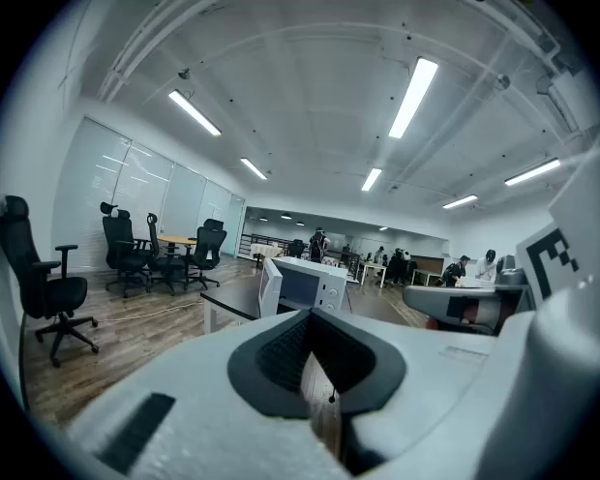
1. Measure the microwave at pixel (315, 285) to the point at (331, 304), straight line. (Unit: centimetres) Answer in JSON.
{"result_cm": 12.3}
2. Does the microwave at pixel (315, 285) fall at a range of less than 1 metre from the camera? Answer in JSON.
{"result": true}
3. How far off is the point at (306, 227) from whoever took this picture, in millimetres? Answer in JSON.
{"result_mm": 6215}
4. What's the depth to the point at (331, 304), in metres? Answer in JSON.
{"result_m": 0.643}
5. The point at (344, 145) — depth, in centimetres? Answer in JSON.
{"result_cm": 321.3}
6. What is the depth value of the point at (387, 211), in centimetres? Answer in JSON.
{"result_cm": 471.5}
